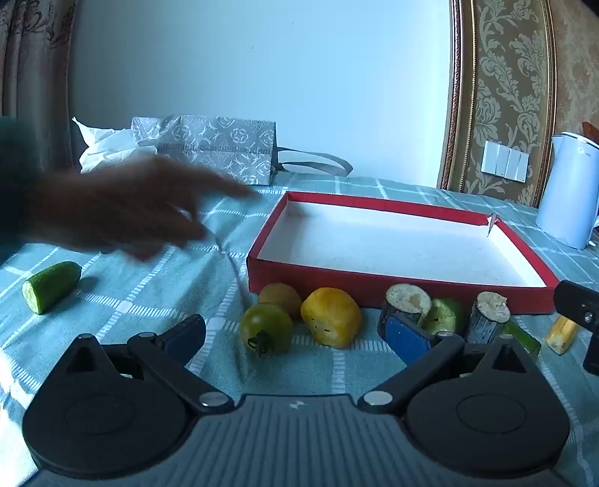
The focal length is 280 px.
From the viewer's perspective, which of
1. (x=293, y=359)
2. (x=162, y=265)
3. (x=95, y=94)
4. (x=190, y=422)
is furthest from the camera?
(x=95, y=94)

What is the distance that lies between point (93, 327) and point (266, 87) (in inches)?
27.80

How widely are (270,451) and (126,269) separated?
26.2 centimetres

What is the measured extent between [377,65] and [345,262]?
0.618 meters

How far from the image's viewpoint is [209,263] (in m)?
0.260

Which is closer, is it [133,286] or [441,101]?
[133,286]

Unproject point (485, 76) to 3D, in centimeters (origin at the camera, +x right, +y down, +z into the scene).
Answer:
(49.4, -45.3, 50.4)

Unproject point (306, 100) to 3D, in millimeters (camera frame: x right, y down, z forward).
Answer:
(26, -397, 673)

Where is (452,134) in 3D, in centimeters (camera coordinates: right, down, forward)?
(39.1, -28.8, 58.2)

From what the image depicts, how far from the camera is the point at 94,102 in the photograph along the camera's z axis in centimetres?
68.7

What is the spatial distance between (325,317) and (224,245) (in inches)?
6.34

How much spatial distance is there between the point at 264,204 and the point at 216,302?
22.6cm

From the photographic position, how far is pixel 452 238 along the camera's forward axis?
33.8 cm

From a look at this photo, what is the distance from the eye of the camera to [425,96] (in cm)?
62.1

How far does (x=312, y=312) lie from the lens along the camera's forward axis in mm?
185

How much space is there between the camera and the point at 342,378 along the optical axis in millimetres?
160

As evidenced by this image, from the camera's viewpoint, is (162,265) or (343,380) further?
(162,265)

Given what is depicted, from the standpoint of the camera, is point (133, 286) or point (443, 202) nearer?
point (133, 286)

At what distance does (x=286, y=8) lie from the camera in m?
0.551

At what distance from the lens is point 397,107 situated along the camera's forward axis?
649 mm

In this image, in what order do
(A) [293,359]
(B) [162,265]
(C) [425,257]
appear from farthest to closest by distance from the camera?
(C) [425,257]
(B) [162,265]
(A) [293,359]

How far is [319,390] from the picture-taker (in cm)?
15.2

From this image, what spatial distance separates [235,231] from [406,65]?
651 millimetres
